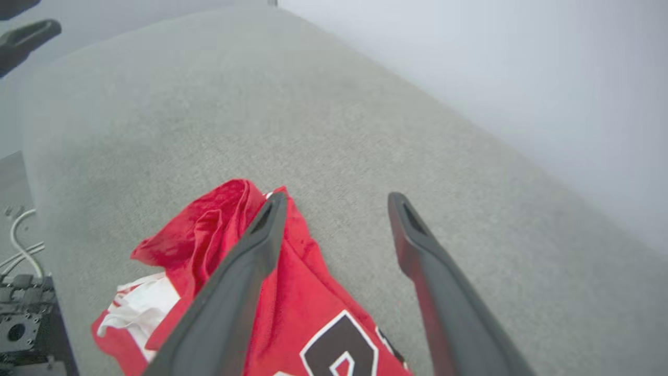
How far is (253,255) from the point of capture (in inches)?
3.01

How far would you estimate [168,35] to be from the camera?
0.452m

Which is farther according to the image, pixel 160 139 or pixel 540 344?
pixel 160 139

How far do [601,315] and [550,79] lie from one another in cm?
34.3

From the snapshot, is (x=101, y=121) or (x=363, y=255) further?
(x=101, y=121)

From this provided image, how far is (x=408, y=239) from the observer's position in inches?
3.26

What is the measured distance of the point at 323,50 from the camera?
1.493ft

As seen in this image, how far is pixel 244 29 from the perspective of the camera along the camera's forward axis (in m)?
0.484

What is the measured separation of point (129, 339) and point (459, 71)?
59.6cm

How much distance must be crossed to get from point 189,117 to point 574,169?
591mm

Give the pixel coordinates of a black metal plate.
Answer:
[23,334]

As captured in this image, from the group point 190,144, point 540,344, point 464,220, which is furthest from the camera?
point 190,144

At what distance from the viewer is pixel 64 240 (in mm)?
238

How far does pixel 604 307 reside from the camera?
217mm

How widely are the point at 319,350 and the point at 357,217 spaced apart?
11.8 centimetres

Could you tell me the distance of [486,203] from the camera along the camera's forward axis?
0.274 metres

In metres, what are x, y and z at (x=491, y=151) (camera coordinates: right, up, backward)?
(0.211, 0.044, -0.334)

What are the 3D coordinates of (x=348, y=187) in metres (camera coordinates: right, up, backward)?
(0.018, -0.002, -0.269)
